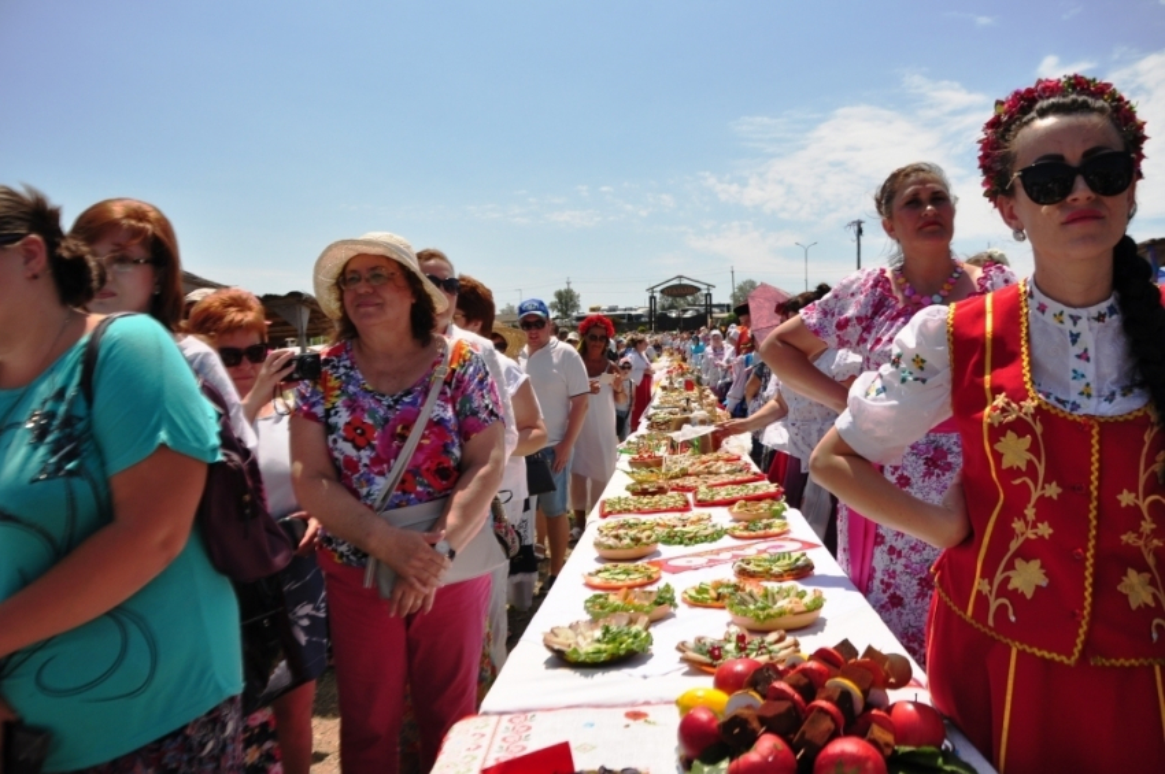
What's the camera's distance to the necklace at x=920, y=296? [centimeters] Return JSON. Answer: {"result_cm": 235.0}
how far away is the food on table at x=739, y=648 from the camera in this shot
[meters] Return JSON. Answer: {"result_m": 1.949}
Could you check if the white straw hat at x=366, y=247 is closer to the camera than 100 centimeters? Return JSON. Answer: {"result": false}
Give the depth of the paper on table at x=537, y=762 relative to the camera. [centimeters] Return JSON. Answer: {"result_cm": 147.6}
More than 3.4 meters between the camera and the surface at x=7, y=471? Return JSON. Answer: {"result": false}
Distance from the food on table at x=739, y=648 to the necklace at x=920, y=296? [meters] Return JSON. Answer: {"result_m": 1.008}
